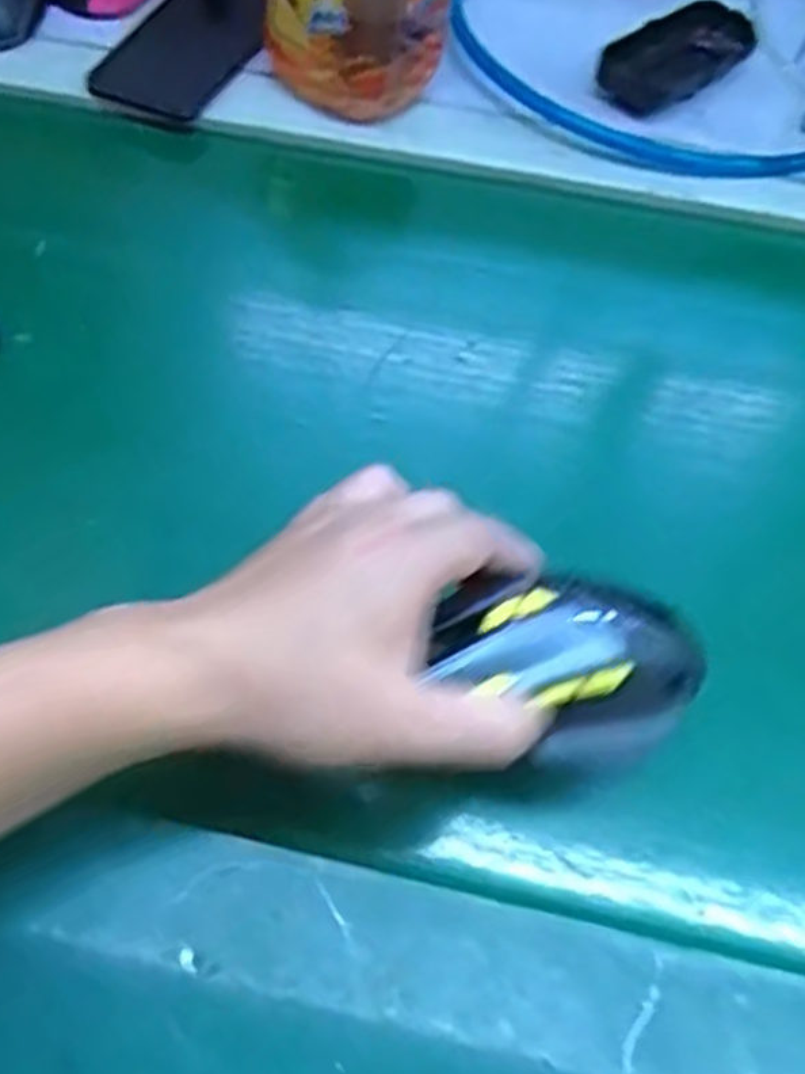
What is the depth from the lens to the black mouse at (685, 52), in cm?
59.4
